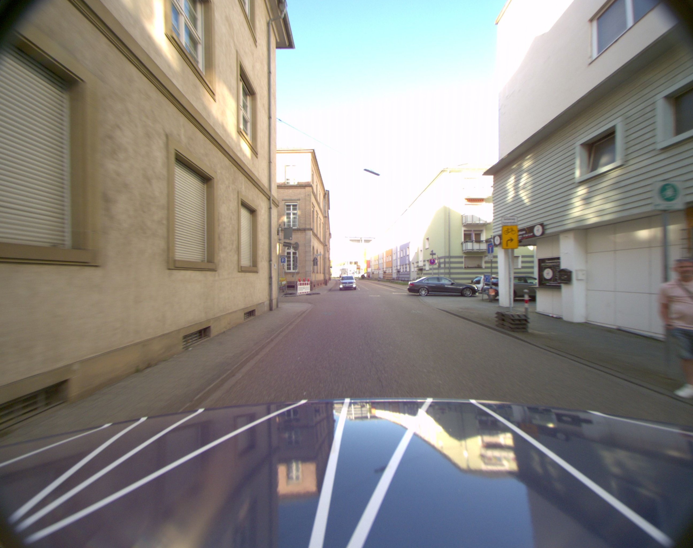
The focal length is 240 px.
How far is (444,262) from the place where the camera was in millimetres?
21000

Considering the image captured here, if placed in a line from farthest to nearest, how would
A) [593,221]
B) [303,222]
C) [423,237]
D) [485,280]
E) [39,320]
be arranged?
[423,237], [303,222], [485,280], [593,221], [39,320]

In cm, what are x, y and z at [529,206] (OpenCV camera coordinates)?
(687, -265, 922)

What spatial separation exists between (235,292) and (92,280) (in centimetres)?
403

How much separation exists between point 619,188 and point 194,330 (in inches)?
422

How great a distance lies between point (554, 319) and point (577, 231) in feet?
10.1

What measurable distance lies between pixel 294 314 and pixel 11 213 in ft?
26.5

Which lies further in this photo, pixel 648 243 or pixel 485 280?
pixel 485 280

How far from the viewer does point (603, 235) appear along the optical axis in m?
7.11

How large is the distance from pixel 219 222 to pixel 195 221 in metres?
0.66

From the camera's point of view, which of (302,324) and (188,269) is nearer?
(188,269)

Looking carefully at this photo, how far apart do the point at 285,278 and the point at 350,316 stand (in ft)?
41.3

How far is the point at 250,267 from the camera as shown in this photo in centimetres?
859

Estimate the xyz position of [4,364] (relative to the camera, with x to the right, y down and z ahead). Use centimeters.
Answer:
(-325, 83, 230)

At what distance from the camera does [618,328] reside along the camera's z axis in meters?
6.74

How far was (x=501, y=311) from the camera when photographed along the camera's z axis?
10.6 metres

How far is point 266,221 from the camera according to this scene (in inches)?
391

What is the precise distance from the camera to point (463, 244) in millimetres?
25021

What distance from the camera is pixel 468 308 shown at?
11.8 metres

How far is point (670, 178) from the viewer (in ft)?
16.9

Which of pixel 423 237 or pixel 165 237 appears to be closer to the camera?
pixel 165 237

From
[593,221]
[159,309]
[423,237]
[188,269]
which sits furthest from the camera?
[423,237]

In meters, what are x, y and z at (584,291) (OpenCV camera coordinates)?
(7.41, 0.46, 7.61)
